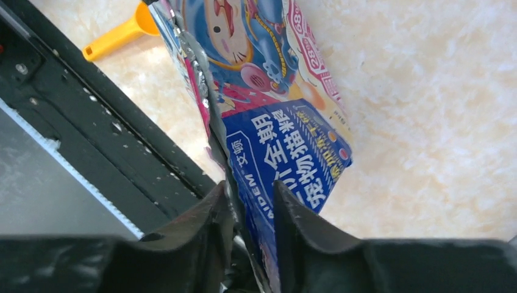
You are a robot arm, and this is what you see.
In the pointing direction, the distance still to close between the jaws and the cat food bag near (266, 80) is 11.3 cm.
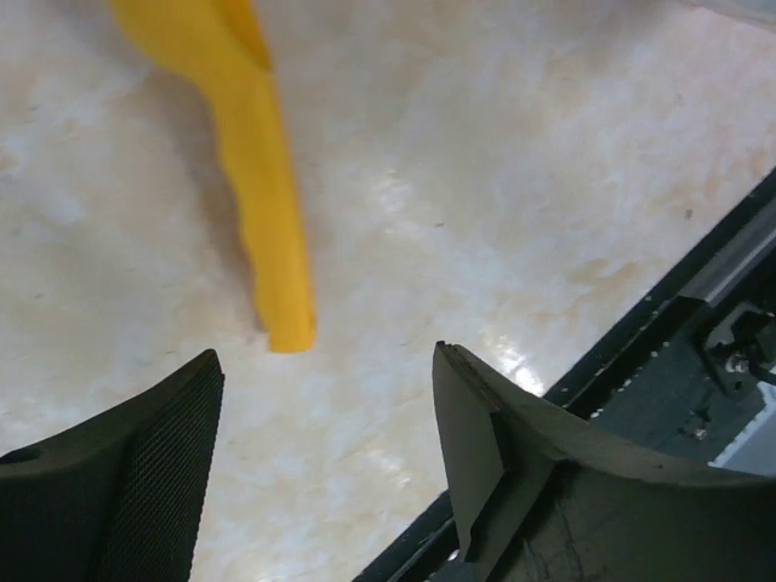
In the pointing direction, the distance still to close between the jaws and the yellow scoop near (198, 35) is 9.8 cm.
